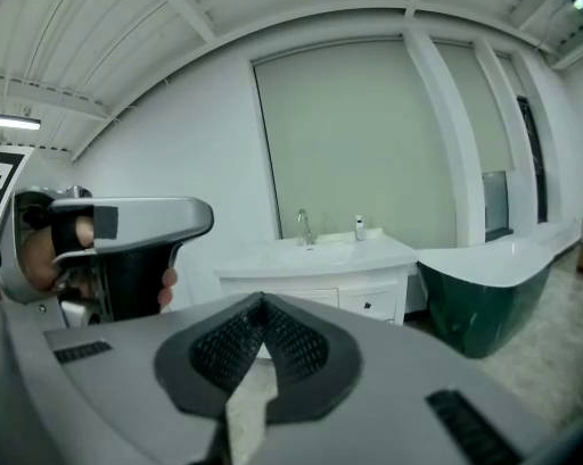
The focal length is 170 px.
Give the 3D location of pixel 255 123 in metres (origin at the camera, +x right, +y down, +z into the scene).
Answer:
(-0.259, -0.820, 1.113)

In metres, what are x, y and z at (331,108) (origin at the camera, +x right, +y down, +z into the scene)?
(0.348, -0.979, 1.159)

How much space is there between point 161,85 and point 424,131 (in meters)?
2.602

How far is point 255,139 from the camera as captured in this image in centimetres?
113.6

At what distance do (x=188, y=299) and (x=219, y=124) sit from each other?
163.2 centimetres

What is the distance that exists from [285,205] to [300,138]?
1.824 feet

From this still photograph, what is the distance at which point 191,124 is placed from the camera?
1.164m

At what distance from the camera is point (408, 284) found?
1.146 m

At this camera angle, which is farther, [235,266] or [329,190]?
[329,190]

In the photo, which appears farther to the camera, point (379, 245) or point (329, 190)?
point (329, 190)

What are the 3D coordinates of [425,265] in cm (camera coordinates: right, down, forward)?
(69.3, 18.5, 79.0)

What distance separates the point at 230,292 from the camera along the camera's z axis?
852 millimetres

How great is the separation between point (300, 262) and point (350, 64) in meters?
1.661

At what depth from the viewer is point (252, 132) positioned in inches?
44.42

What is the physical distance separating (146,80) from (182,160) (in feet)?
3.522

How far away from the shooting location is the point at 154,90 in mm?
1143

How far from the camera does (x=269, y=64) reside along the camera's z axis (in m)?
1.130

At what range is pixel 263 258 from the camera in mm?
946

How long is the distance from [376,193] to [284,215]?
740 mm

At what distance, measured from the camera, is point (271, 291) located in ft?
2.667
